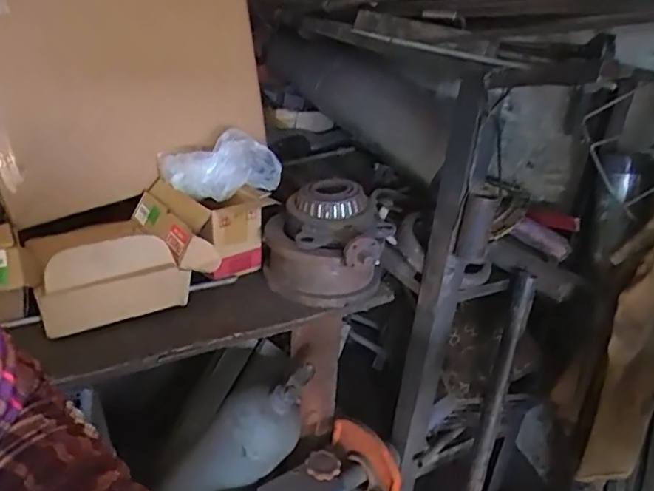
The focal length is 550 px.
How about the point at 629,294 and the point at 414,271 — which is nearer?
the point at 629,294

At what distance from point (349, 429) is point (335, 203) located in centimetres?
51.2

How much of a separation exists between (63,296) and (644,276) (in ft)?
3.046

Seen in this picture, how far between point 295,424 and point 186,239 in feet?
1.305

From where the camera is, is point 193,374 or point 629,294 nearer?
point 629,294

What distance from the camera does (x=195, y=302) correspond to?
3.065ft

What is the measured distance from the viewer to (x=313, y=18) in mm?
1244

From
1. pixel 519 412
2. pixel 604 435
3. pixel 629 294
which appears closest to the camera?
pixel 629 294

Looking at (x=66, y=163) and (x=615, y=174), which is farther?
(x=66, y=163)

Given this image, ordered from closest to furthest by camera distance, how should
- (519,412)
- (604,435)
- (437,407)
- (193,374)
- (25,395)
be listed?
(25,395) < (604,435) < (437,407) < (193,374) < (519,412)

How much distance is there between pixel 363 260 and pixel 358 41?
450 millimetres

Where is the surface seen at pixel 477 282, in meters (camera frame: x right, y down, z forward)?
(0.283, 0.069, 1.033)

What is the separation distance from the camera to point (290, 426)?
1.006m

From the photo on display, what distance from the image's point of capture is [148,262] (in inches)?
32.87

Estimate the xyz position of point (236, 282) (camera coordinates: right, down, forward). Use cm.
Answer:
(-16.4, 6.7, 100.1)

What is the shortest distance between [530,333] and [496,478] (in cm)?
54.4

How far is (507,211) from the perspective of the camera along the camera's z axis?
46.56 inches

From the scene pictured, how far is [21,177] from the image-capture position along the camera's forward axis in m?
1.086

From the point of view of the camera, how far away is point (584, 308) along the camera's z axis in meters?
1.059

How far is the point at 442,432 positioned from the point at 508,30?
830 mm

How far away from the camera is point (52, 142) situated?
110.9 centimetres

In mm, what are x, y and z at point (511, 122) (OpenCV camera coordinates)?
(446, -298, 1333)

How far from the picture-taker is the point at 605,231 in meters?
1.004
